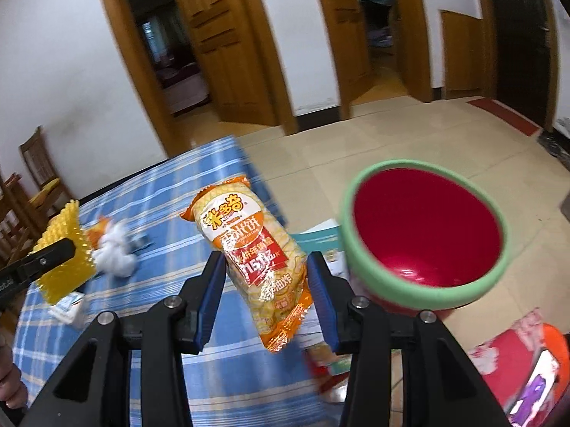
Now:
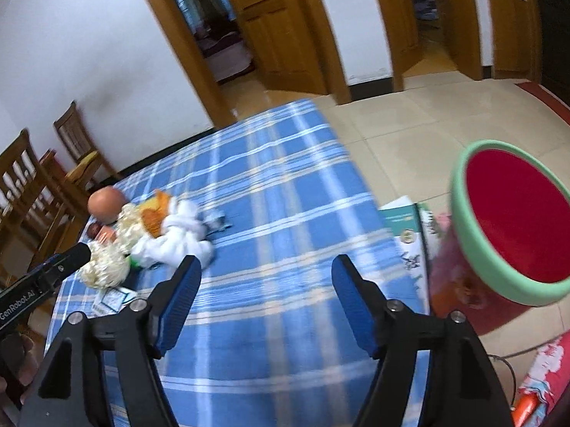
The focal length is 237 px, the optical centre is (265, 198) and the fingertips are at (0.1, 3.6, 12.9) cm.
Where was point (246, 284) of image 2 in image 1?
[156, 286]
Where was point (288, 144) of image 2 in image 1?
[204, 178]
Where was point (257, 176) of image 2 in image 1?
[176, 204]
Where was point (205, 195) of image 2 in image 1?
[138, 220]
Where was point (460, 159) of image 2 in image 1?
[353, 181]
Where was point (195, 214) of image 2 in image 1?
[125, 234]
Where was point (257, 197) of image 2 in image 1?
[173, 222]
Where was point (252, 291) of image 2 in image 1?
[160, 291]
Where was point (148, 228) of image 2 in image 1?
[92, 244]
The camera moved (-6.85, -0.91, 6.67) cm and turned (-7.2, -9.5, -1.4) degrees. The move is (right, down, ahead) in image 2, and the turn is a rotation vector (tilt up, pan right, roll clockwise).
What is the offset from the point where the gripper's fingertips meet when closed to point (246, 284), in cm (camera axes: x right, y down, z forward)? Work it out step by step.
In image 1: (156, 286)
Lens distortion: too large to triangulate
Depth ≈ 20.4 cm
Right of the camera ≈ -1.7 cm
Down from the camera ≈ 7.8 cm
From the fingertips = (right, down, depth) - fingertips = (-1.7, 7.8, 20.4) - (0.1, 3.6, 12.9) = (-1.8, 4.2, 7.5) cm
Would closing now pinch that exact spot? no
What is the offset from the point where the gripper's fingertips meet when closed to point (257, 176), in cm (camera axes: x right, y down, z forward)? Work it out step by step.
In image 1: (176, 204)
Lens distortion: too large to triangulate
Depth ≈ 30.6 cm
Right of the camera = (x - centre x) * depth / focal length = (257 - 265) * 30.6 / 237 = -1.0 cm
Down from the camera = (y - centre y) * depth / focal length = (176 - 198) * 30.6 / 237 = -2.8 cm
From the fingertips = (right, down, depth) - fingertips = (-1.0, -2.8, 30.6) - (0.1, 3.6, 12.9) = (-1.1, -6.4, 17.7) cm
Would closing now pinch that exact spot? no
